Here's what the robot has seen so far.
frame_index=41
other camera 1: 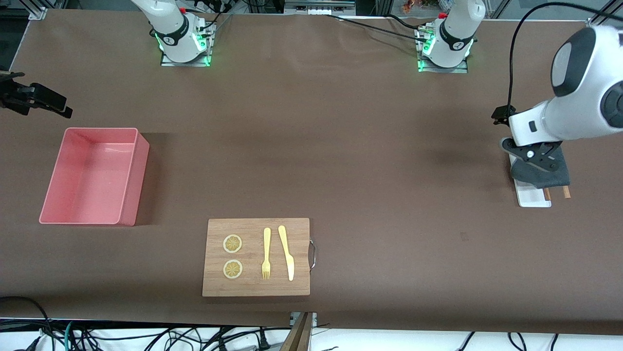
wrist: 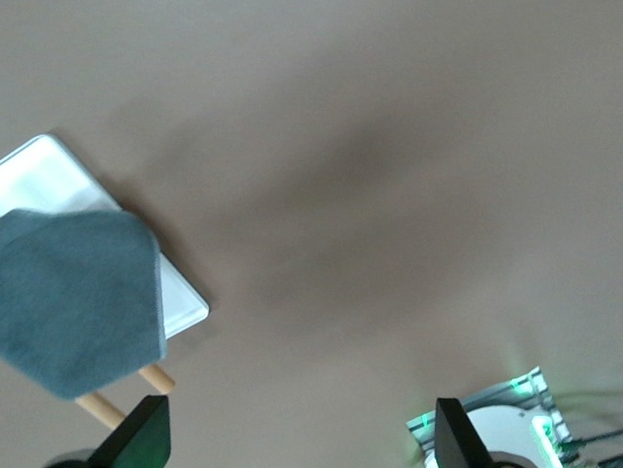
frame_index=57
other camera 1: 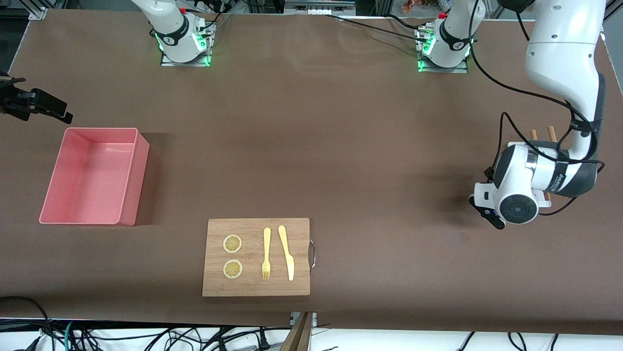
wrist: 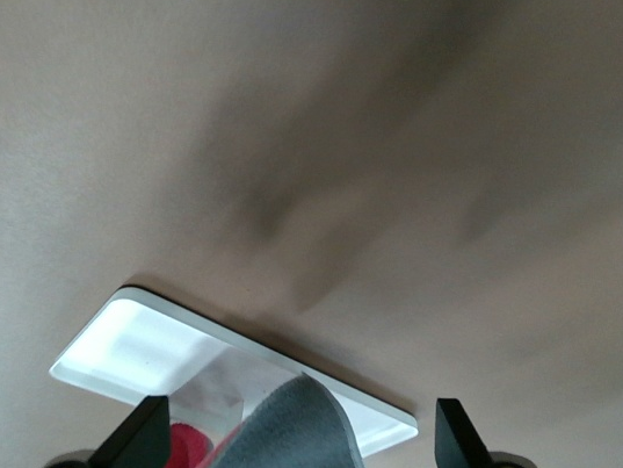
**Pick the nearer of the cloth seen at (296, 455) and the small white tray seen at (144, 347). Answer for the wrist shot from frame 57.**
Should be the cloth.

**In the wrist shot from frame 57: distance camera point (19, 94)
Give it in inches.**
Maybe 6.7 inches.

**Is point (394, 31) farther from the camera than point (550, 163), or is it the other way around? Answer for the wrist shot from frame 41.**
Point (550, 163) is the more distant one.

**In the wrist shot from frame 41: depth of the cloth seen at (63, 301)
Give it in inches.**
The depth is 14.5 inches.

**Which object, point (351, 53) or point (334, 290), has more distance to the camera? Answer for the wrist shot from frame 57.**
Point (334, 290) lies farther out.

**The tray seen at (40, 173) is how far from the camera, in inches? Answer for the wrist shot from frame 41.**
Estimated at 17.0 inches.

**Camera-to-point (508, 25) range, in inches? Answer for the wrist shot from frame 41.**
Roughly 15.0 inches.

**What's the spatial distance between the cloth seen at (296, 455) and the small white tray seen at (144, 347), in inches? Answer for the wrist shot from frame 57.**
They're about 4.5 inches apart.

